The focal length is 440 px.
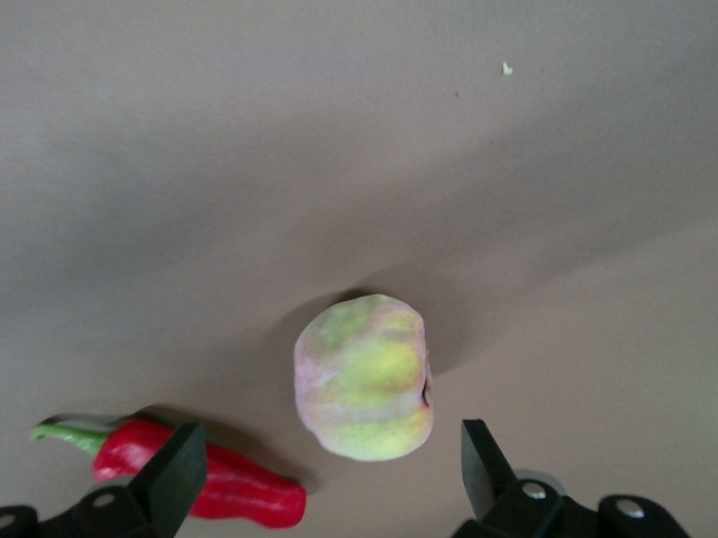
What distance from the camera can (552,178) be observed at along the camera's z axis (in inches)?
8.37

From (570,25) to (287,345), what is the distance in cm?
20.8

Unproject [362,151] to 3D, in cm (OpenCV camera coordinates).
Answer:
(0.2, -5.5, 20.1)

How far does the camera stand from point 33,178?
198 mm

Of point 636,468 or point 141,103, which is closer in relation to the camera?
point 141,103

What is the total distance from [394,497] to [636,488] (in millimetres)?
189

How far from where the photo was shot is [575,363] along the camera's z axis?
0.269m

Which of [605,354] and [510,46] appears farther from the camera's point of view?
[605,354]

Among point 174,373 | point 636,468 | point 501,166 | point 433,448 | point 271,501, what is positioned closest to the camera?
point 501,166

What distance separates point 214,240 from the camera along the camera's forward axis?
0.217 metres

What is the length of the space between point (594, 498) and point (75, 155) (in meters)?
0.413

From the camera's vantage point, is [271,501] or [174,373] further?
[271,501]

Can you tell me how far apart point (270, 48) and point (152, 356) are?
17.6 cm

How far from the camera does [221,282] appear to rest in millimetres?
228

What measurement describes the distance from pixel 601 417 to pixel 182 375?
0.275 metres

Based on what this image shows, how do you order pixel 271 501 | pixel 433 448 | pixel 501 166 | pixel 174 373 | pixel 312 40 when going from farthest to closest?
pixel 433 448 → pixel 271 501 → pixel 174 373 → pixel 501 166 → pixel 312 40

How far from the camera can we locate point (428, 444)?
294 mm

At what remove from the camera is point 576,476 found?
321 millimetres

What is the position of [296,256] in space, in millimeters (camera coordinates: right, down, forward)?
(-32, -6, 224)

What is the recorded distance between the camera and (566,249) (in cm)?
23.2

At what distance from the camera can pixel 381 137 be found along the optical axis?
19.9 cm

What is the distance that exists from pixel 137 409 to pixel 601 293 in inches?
11.18

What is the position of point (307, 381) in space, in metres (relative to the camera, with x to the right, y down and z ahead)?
(-0.023, 0.050, 0.195)
